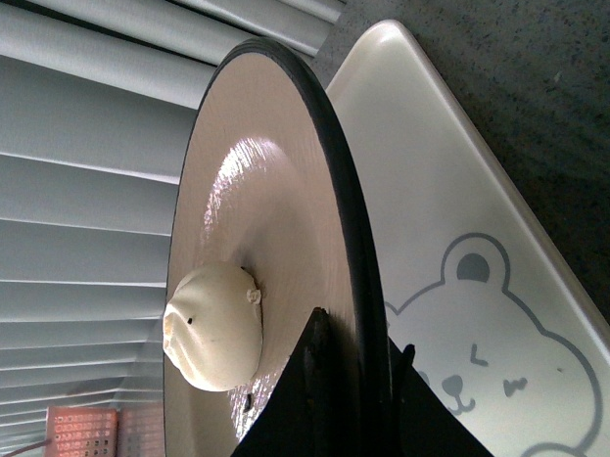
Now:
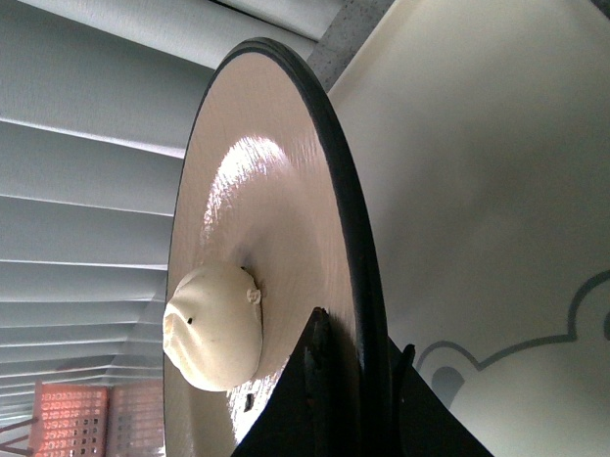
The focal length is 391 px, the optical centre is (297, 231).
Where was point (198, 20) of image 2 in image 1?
[183, 74]
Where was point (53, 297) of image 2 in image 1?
[66, 318]
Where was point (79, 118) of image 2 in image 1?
[91, 155]
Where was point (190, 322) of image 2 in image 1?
moved
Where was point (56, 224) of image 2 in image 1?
[69, 248]
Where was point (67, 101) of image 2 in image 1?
[81, 142]
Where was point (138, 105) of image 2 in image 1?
[139, 141]
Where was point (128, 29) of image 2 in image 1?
[130, 85]
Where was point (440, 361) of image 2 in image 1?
hidden
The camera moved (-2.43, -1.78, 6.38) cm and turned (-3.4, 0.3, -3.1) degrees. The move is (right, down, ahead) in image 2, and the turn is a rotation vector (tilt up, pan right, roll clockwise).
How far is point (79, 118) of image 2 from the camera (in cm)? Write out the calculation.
In image 1: (91, 155)
Lens distortion: small
Without the rotation = (91, 155) rotated by (3.4, -0.3, 3.1) degrees = (91, 119)
Disparity in x = 91 - 79 = 12 px
Pixels from centre = 91 - 297 = -206 px
Depth = (focal length × move right - pixels from centre × move ahead) / disparity = (391 × (-2.43) - (-206) × 6.38) / 12 = (-950.13 - (-1314.28)) / 12 = 364.15 / 12 = 30.3 cm
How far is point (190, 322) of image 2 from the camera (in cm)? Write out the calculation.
In image 1: it moved, so can't triangulate
Estimated depth ≈ 15.1 cm
